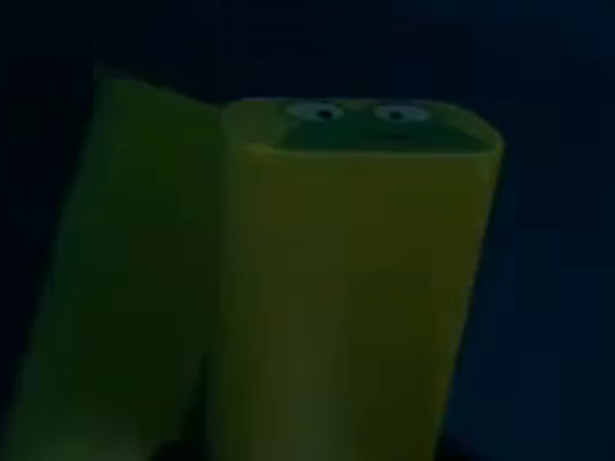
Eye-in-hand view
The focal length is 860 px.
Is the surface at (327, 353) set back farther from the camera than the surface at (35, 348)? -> No.
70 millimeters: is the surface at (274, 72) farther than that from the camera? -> Yes.
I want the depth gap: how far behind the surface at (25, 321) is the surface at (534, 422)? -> About 29 millimeters.
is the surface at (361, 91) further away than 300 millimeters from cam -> No.
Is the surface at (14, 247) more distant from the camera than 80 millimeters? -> Yes.
